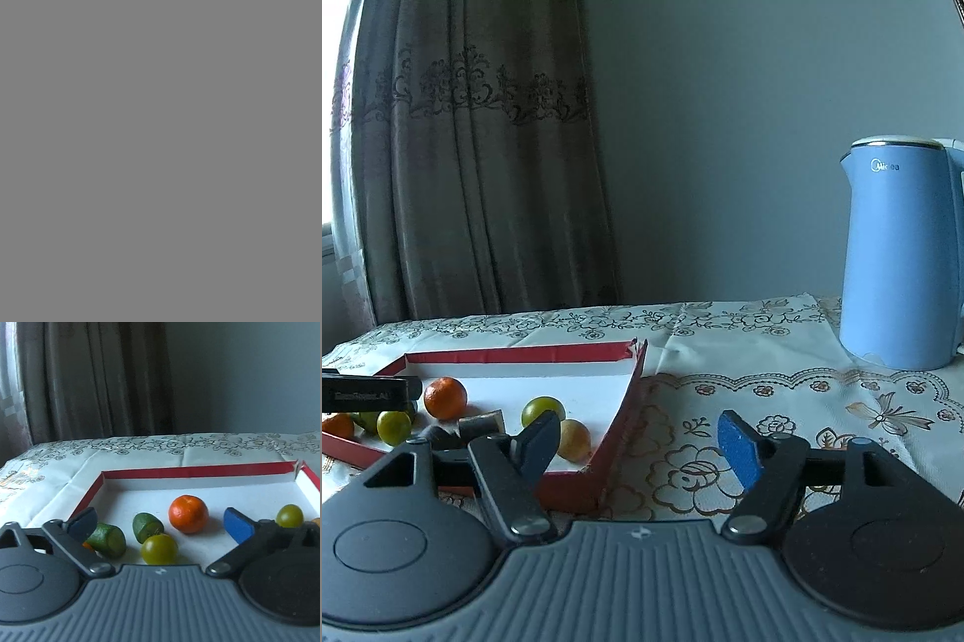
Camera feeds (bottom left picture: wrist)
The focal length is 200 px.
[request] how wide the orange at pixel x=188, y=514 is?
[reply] 0.046 m
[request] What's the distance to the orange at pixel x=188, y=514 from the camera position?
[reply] 0.209 m
